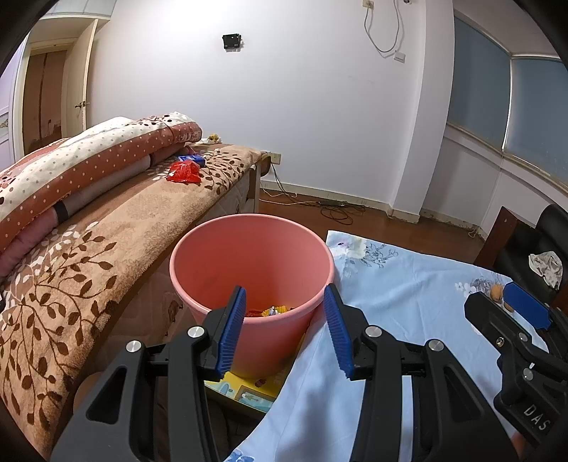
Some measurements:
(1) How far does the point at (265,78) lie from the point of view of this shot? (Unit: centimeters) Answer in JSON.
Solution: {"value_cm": 134.8}
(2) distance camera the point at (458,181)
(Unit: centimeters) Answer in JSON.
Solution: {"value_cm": 155.7}
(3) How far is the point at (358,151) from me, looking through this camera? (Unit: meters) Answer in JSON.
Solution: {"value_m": 1.560}
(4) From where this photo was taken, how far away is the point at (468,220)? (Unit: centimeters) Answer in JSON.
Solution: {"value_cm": 173.7}
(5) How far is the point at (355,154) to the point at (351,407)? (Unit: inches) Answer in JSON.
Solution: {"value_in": 66.9}
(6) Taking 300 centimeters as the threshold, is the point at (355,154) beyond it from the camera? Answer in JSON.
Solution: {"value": false}
